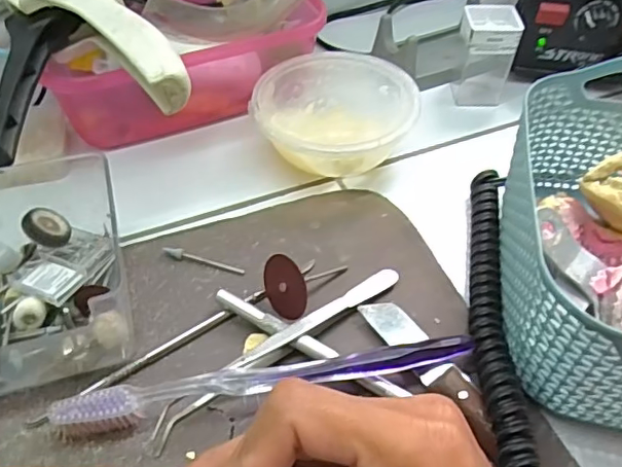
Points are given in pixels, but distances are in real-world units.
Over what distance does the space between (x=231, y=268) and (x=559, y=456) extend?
183mm

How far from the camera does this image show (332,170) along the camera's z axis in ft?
1.204

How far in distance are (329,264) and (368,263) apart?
0.86 inches

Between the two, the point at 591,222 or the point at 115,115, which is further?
the point at 115,115

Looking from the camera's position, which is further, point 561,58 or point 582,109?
point 561,58

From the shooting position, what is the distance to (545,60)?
43.1 cm

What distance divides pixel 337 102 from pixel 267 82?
0.160ft

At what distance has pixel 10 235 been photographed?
30.2 centimetres

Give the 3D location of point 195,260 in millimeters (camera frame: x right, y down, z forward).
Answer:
(-64, 15, 323)

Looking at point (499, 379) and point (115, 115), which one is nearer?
point (499, 379)

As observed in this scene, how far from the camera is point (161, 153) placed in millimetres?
375

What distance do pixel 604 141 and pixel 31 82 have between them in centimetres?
31.9

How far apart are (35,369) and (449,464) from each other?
20.0 cm

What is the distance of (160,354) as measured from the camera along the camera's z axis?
28.4 cm

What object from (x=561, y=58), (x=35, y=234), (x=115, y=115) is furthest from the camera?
(x=561, y=58)

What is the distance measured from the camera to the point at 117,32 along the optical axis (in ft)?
0.983

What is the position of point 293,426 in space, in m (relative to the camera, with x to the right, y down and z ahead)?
(-0.005, 0.054, 0.162)

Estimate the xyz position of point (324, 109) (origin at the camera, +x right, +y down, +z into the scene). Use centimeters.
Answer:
(0.8, -7.7, 36.1)

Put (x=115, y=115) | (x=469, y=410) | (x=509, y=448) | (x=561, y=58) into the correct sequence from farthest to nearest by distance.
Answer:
(x=561, y=58), (x=115, y=115), (x=469, y=410), (x=509, y=448)

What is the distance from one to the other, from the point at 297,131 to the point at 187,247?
95 millimetres

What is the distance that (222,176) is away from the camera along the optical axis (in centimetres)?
37.3

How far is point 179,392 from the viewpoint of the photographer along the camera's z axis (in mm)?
253

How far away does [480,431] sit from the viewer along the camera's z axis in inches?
9.80
